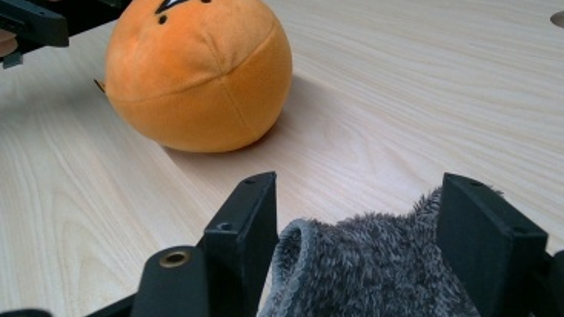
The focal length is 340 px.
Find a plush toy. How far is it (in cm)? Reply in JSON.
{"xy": [200, 54], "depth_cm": 18.6}
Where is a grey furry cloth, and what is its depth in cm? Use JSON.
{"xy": [368, 299], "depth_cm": 12.7}
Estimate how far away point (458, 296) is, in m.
0.120
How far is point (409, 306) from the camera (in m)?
0.122
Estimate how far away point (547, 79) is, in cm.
26.5
